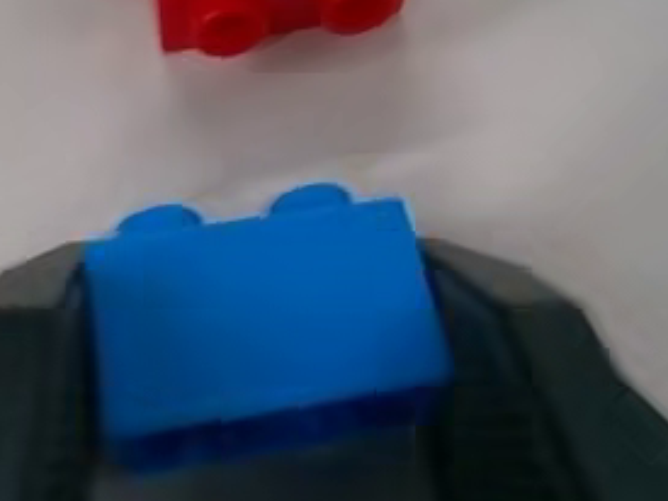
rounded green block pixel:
Not visible.
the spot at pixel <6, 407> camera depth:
66 millimetres.
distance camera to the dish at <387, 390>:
Not in frame.
